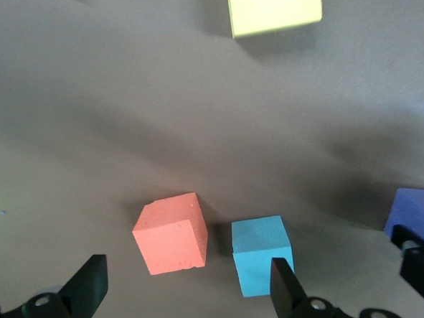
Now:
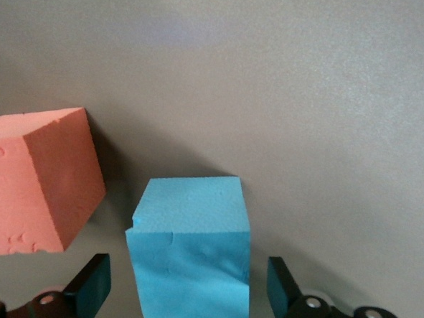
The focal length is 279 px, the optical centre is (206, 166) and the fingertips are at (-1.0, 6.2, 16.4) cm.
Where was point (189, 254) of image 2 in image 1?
[263, 261]
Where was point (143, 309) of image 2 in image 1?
[243, 291]
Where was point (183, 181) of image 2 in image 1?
[250, 221]
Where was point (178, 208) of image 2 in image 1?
[253, 238]
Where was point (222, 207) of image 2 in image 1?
[275, 235]
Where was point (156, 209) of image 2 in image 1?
[242, 240]
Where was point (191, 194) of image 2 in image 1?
[257, 229]
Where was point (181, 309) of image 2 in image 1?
[260, 289]
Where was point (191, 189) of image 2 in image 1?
[256, 226]
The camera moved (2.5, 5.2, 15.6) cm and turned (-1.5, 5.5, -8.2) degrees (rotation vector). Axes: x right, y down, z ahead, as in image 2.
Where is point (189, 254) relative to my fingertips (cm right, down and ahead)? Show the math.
In image 1: (263, 261)
Lens distortion: small
Without the rotation = (263, 261) rotated by (1.5, -5.5, 8.2) degrees = (222, 257)
Parallax in x = 222 - 189 = 33 px
Pixels from centre = 222 - 206 = 16 px
Depth = (focal length * move right - pixels from centre * move ahead) / parallax = (279 * 2.5 - 16 * 15.6) / 33 = (697.5 - 249.6) / 33 = 447.9 / 33 = 13.6 cm
Right of the camera = (x - centre x) * depth / focal length = (189 - 206) * 13.6 / 279 = -0.8 cm
Down from the camera = (y - centre y) * depth / focal length = (254 - 166) * 13.6 / 279 = 4.3 cm
Offset = (right, down, depth) - fingertips = (-0.8, 4.3, 13.6) - (-1.0, 6.2, 16.4) = (0.2, -1.9, -2.8) cm
Between the fingers? no
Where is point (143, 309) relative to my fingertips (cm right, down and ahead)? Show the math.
In image 1: (243, 291)
Lens distortion: small
Without the rotation = (243, 291) rotated by (1.5, -5.5, 8.2) degrees = (198, 284)
Parallax in x = 198 - 143 = 55 px
Pixels from centre = 198 - 206 = -8 px
Depth = (focal length * move right - pixels from centre * move ahead) / parallax = (279 * 2.5 - (-8) * 15.6) / 55 = (697.5 - (-124.8)) / 55 = 822.3 / 55 = 15.0 cm
Right of the camera = (x - centre x) * depth / focal length = (143 - 206) * 15.0 / 279 = -3.4 cm
Down from the camera = (y - centre y) * depth / focal length = (309 - 166) * 15.0 / 279 = 7.7 cm
Offset = (right, down, depth) - fingertips = (-3.4, 7.7, 15.0) - (-1.0, 6.2, 16.4) = (-2.4, 1.5, -1.4) cm
Between the fingers? maybe
